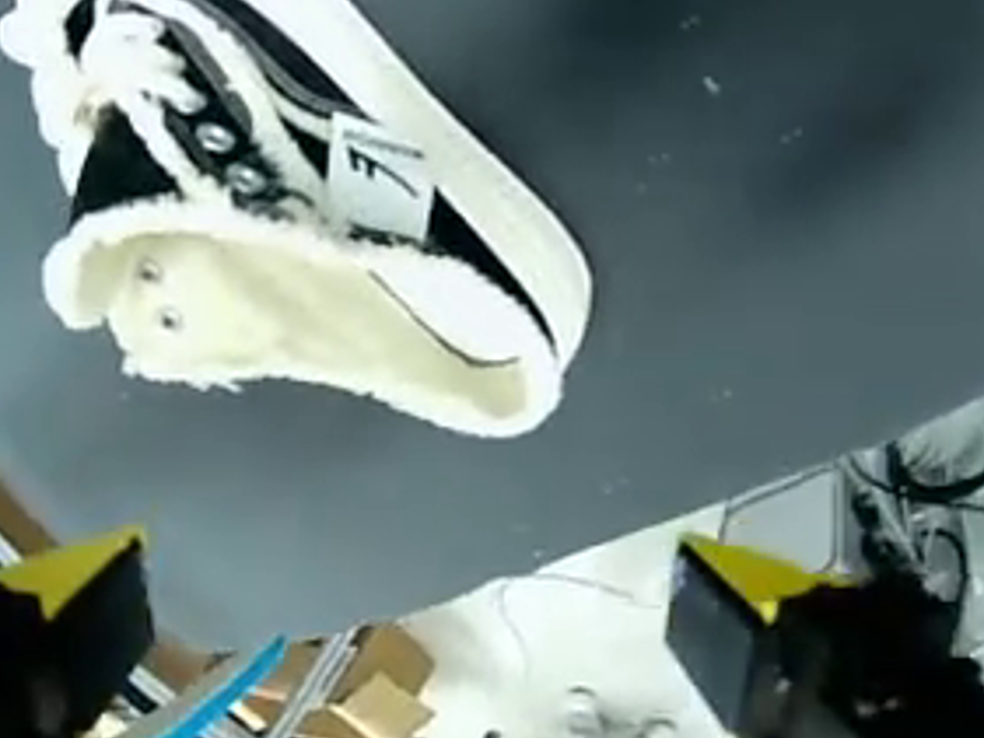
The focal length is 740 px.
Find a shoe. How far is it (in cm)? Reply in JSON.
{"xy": [288, 211], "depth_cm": 19.4}
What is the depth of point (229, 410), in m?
0.408
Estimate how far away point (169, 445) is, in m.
0.460
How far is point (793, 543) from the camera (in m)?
0.909
